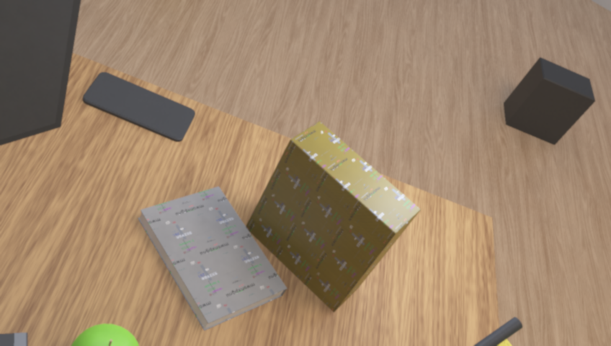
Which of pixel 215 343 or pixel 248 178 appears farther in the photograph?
pixel 248 178

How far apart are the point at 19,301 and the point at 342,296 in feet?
1.290

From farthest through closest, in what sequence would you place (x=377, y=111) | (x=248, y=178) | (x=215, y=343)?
(x=377, y=111)
(x=248, y=178)
(x=215, y=343)

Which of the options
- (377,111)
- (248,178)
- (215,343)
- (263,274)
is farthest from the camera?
(377,111)

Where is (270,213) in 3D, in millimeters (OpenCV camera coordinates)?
(-47, 55, 906)

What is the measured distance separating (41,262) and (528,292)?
1.737m

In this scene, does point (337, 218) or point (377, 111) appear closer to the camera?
point (337, 218)

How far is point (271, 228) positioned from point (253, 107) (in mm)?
1386

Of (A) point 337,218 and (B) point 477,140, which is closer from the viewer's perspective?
(A) point 337,218

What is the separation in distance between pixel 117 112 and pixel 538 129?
7.026 ft

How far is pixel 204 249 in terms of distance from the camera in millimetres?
880

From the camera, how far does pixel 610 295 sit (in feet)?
7.590

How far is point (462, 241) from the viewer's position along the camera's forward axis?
43.32 inches

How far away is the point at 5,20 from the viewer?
645mm

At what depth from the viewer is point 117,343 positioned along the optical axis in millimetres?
704

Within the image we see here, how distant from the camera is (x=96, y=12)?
2288mm

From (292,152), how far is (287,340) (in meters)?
0.241

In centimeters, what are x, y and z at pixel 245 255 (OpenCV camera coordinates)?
(-8.0, 11.0, 89.8)

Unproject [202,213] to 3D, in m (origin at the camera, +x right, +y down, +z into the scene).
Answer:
(-0.140, 0.055, 0.918)

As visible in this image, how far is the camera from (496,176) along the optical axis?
251.1cm

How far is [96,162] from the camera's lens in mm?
932

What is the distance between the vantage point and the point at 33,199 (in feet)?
2.817

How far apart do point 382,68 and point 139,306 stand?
80.15 inches
